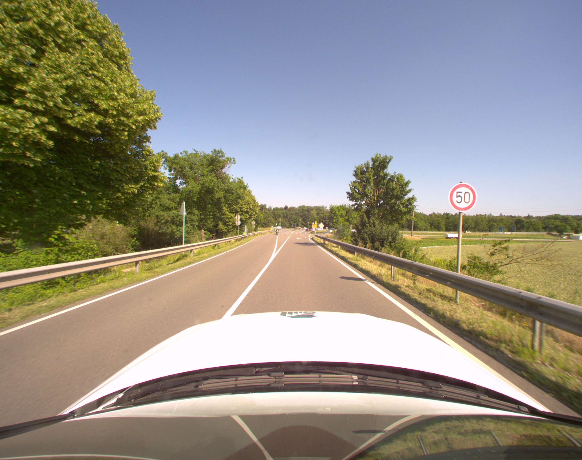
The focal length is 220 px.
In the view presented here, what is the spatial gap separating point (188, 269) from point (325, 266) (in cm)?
546

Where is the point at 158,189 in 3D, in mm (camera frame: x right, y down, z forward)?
(-6848, -1956, 10933)

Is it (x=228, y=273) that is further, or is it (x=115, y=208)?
(x=115, y=208)

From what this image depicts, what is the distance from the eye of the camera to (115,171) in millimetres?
8449

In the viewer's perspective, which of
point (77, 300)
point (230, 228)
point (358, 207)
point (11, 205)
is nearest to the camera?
point (77, 300)

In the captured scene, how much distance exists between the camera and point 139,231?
22750 mm

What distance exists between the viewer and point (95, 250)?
7.69 metres

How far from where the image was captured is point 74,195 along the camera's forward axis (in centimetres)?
769

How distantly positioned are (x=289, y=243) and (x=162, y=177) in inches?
548

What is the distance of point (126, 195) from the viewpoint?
8.79 m

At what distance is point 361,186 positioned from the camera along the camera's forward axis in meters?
17.0

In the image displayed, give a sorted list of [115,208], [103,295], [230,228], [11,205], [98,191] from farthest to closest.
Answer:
[230,228]
[115,208]
[98,191]
[11,205]
[103,295]

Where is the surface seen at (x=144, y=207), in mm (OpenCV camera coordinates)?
(-7470, -1058, 10803)

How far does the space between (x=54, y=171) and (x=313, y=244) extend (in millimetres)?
17165

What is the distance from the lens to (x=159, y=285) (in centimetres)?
614

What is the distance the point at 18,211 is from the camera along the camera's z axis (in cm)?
665

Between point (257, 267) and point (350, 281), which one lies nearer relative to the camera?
point (350, 281)

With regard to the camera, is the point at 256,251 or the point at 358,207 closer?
the point at 256,251

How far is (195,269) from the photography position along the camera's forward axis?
854 centimetres

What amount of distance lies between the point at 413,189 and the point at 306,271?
433 inches

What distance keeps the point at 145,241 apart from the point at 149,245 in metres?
0.64

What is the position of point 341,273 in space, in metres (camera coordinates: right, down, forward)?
(1.62, 1.53, 7.53)

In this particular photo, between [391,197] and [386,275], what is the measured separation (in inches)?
434
